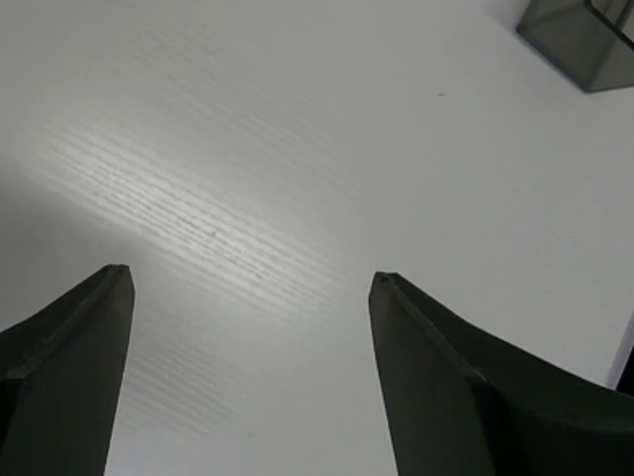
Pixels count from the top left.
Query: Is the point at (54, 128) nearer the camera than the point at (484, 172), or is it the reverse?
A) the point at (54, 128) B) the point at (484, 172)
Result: A
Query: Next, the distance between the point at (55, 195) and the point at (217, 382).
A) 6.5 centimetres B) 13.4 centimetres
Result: B
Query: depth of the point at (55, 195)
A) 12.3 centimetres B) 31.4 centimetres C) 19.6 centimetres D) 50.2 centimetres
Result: B
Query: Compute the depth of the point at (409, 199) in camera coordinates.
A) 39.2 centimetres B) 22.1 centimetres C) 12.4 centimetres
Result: A
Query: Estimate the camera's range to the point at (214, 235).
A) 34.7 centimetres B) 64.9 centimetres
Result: A
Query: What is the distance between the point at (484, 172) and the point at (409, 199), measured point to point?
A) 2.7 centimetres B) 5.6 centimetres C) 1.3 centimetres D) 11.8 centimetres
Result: B
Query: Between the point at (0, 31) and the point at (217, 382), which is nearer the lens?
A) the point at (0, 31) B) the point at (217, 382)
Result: A
